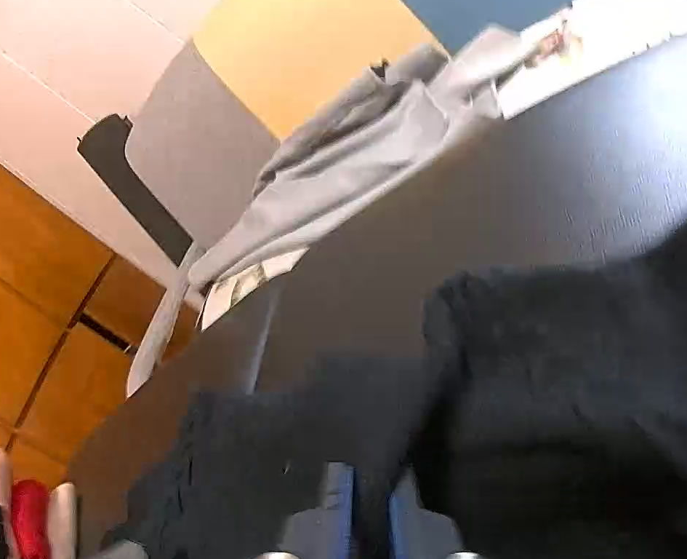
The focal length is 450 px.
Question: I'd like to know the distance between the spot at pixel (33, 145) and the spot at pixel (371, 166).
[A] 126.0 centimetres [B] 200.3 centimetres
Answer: A

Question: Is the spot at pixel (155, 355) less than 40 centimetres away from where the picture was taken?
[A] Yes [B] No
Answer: B

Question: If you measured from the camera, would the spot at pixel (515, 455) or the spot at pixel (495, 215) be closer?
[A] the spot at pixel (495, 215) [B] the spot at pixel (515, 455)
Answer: B

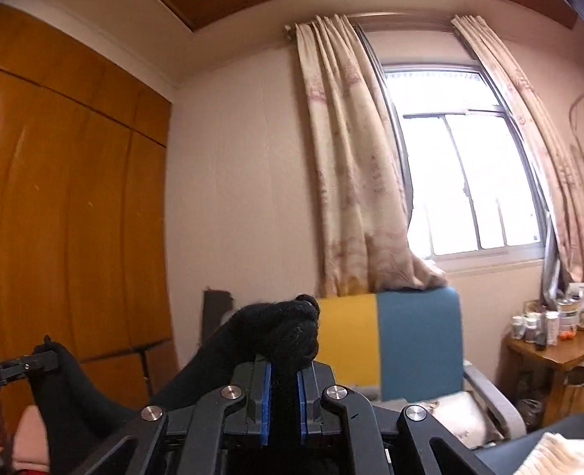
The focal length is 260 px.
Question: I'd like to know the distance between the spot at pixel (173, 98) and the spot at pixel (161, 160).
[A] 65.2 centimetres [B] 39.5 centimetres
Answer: A

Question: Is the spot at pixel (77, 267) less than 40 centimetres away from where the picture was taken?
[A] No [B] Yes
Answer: A

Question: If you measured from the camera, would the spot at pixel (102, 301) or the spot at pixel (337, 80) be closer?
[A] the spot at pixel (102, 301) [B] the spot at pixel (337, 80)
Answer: A

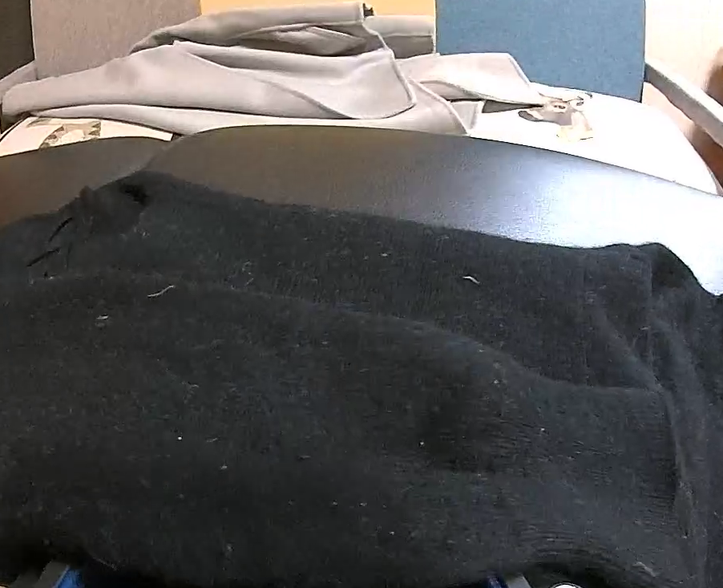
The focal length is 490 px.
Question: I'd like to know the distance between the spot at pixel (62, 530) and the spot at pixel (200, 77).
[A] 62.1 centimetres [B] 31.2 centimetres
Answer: A

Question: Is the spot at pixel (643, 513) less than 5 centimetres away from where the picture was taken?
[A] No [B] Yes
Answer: A

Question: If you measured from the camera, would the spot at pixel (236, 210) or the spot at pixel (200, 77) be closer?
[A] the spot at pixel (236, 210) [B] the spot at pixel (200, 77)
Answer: A

